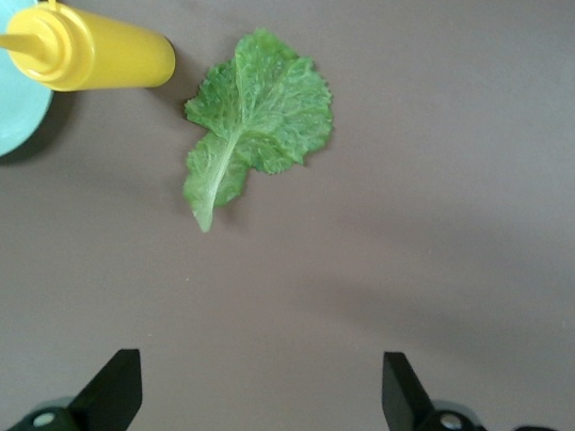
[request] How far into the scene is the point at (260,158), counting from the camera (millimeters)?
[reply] about 381 mm
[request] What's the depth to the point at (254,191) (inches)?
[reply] about 15.5 in
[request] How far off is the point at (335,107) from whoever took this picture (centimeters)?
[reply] about 36.3 cm
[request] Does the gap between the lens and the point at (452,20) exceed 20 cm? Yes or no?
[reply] yes
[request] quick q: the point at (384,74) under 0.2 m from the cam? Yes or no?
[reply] no
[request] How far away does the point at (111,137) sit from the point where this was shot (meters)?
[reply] about 0.389 m
